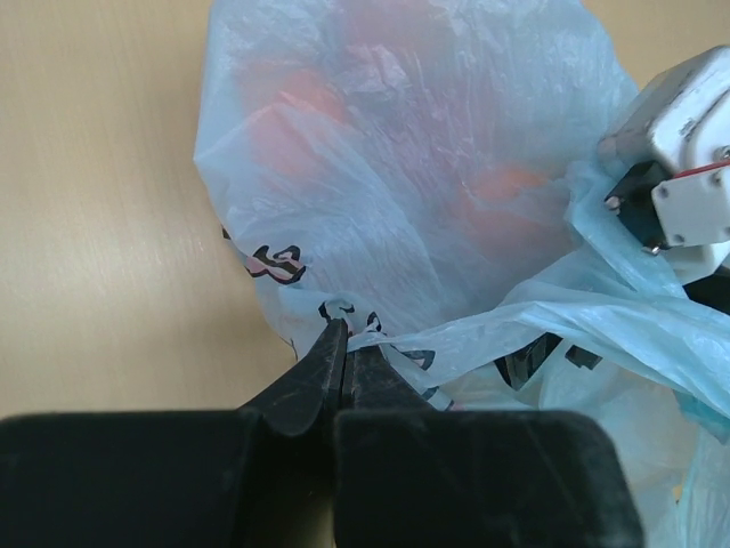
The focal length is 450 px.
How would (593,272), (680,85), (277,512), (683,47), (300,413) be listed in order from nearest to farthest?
1. (277,512)
2. (300,413)
3. (680,85)
4. (593,272)
5. (683,47)

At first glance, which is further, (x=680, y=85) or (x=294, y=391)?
(x=680, y=85)

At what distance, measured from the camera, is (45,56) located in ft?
0.770

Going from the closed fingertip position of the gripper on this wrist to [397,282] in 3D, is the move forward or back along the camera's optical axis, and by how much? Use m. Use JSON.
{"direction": "forward", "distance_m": 0.114}

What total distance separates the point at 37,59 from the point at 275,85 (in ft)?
0.409

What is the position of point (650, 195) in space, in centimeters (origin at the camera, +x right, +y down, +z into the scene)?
(8.7, -2.6, 13.6)

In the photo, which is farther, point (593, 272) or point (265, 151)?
point (265, 151)

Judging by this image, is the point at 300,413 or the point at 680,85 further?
the point at 680,85

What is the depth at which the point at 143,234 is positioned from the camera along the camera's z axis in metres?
0.248

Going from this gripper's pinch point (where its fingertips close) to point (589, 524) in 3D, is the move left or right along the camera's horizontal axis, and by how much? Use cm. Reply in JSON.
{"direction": "right", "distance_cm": 2.1}

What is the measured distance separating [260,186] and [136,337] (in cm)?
10.8

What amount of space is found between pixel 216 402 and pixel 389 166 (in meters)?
0.172

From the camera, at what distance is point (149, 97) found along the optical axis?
25.1cm

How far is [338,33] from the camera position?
0.248 metres

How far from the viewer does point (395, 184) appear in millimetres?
268

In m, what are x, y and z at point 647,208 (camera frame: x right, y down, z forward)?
(0.088, -0.023, 0.139)

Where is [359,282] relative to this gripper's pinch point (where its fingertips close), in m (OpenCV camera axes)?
(0.001, -0.015, 0.108)

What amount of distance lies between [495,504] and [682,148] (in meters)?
0.139

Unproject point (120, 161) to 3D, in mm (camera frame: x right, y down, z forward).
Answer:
(-137, -66, 245)

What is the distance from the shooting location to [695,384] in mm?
172

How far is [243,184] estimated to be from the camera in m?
0.237

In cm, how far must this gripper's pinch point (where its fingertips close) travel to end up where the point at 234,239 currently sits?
11.6

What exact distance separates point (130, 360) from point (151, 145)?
0.120m

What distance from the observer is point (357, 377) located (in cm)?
9.5

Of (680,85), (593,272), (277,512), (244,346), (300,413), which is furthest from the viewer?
(244,346)

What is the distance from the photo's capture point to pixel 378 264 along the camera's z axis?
26.0 centimetres
